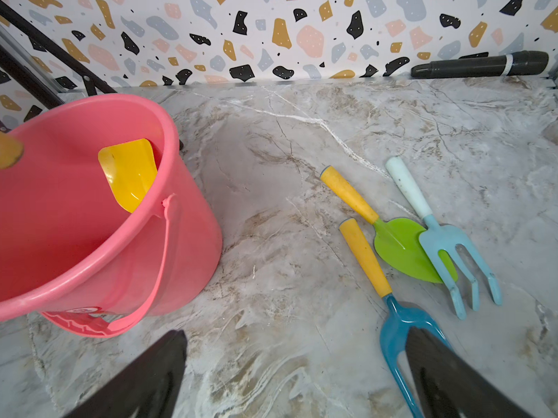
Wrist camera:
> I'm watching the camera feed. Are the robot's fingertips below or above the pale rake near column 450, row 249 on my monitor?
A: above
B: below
B: below
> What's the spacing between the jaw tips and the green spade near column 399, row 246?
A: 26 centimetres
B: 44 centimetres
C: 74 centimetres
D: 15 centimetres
A: 26 centimetres
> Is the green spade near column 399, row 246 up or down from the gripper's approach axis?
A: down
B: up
A: down
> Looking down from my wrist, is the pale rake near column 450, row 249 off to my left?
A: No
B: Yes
A: No
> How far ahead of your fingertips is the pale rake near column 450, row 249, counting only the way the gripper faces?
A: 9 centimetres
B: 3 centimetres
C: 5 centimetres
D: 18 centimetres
D: 18 centimetres
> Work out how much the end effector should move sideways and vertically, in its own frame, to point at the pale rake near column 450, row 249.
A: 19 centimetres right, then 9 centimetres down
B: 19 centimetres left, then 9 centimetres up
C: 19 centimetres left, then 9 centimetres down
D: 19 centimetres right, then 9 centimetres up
A: 19 centimetres right, then 9 centimetres down
